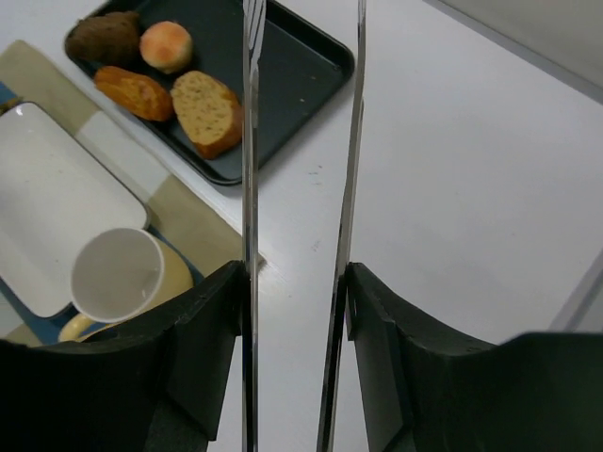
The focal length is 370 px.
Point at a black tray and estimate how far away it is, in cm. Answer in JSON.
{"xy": [306, 66], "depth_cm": 48.1}
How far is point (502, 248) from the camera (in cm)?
39.4
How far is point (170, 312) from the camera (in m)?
0.094
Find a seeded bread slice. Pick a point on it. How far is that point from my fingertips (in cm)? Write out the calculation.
Where the fingertips would meet: pixel (295, 270), depth ~ 14.9 cm
Seeded bread slice: pixel (208, 108), depth ~ 44.1 cm
Forward = object depth - fingertip depth = 44.1 - 14.9 = 29.2 cm
Right of the fingertips ~ -11.5 cm
Down from the fingertips ~ -15.6 cm
Distance = sqrt(forward**2 + right**2 + down**2) = sqrt(29.2**2 + (-11.5)**2 + (-15.6)**2) = 35.0 cm
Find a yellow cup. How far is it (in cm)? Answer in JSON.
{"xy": [126, 272], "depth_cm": 35.8}
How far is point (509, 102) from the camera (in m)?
0.451
